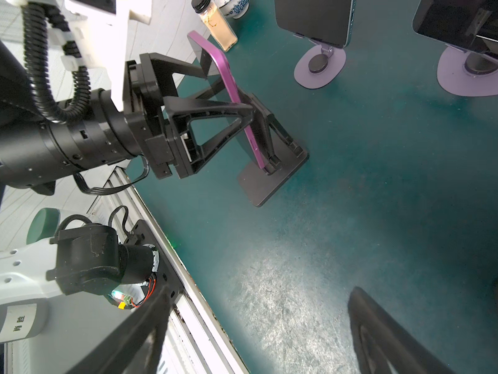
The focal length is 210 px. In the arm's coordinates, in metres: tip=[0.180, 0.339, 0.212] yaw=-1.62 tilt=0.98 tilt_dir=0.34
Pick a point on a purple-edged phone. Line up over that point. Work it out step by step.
Purple-edged phone: at (205, 51)
Where the gripper would land: (337, 286)
Gap right in the picture ≈ -0.042 m
Gap up in the picture ≈ 0.167 m
Picture right, in the arm's axes = (cos(yaw), sin(yaw)) = (cos(-1.62), sin(-1.62)) = (-0.049, -0.999)
Picture up, in the arm's axes = (-sin(yaw), cos(yaw)) = (0.999, -0.049)
Move = gap right × picture right + gap up × picture up = -0.042 × (-0.049, -0.999) + 0.167 × (0.999, -0.049) = (0.169, 0.034) m
New position = tip + move = (0.180, 0.339) + (0.169, 0.034) = (0.349, 0.373) m
Distance to move = √(0.169² + 0.034²) = 0.172 m
Lined up before moving (within 0.02 m)? 0.172 ≥ 0.02, so no
